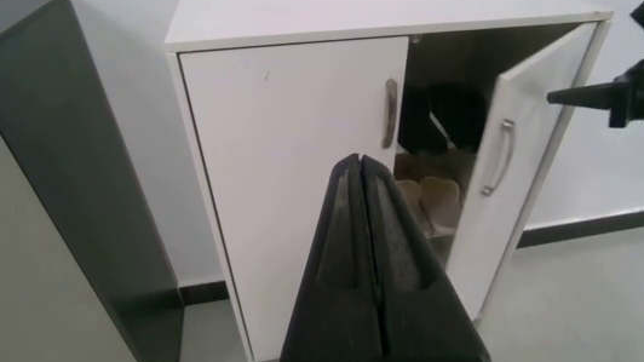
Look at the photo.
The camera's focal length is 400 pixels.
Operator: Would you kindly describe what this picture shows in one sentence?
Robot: A white two-door cabinet stands against a pale wall with its right door partly open, showing what look like shoes inside, while dark gripper parts appear in the foreground and at the right edge.
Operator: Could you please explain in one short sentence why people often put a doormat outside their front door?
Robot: People use a doormat to wipe dirt and moisture off their shoes before going inside.
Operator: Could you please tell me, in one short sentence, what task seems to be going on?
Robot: A robot or hand-held gripper seems to be opening or closing a cabinet door.
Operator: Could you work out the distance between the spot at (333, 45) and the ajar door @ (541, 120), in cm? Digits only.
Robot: 32.6
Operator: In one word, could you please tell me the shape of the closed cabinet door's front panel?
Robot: Rectangular
